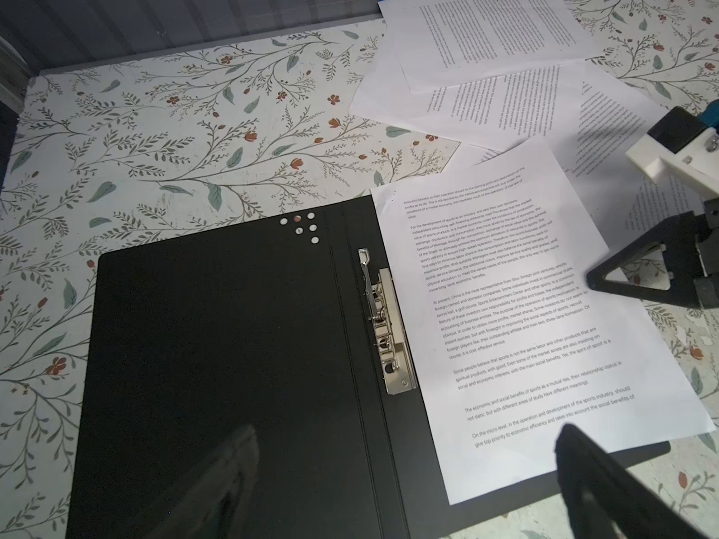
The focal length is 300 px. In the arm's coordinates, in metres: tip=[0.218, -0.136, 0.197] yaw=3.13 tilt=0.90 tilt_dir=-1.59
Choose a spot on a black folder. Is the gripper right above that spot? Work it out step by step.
Black folder: at (247, 433)
Where the gripper would land: (401, 428)
Offset right in the picture ≈ -0.046 m
Offset up in the picture ≈ 0.003 m
Picture right, in the arm's axes = (cos(yaw), sin(yaw)) = (cos(3.13), sin(3.13)) = (-1.000, 0.012)
Picture up, in the arm's axes = (-sin(yaw), cos(yaw)) = (-0.012, -1.000)
Move = offset right × picture right + offset up × picture up = -0.046 × (-1.000, 0.012) + 0.003 × (-0.012, -1.000) = (0.046, -0.004) m
Goal = tip + move = (0.218, -0.136) + (0.046, -0.004) = (0.264, -0.140) m
Length of the move = √(0.046² + (-0.004)²) = 0.046 m
Lined up (within 0.02 m)? 0.046 ≥ 0.02, so no
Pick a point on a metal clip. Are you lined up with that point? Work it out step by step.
Metal clip: at (391, 339)
Where the gripper would land: (401, 428)
Offset right in the picture ≈ -0.009 m
Offset up in the picture ≈ 0.071 m
Picture right, in the arm's axes = (cos(yaw), sin(yaw)) = (cos(3.13), sin(3.13)) = (-1.000, 0.012)
Picture up, in the arm's axes = (-sin(yaw), cos(yaw)) = (-0.012, -1.000)
Move = offset right × picture right + offset up × picture up = -0.009 × (-1.000, 0.012) + 0.071 × (-0.012, -1.000) = (0.008, -0.071) m
Goal = tip + move = (0.218, -0.136) + (0.008, -0.071) = (0.226, -0.207) m
Length of the move = √(0.008² + (-0.071)²) = 0.071 m
Lined up (within 0.02 m)? 0.071 ≥ 0.02, so no
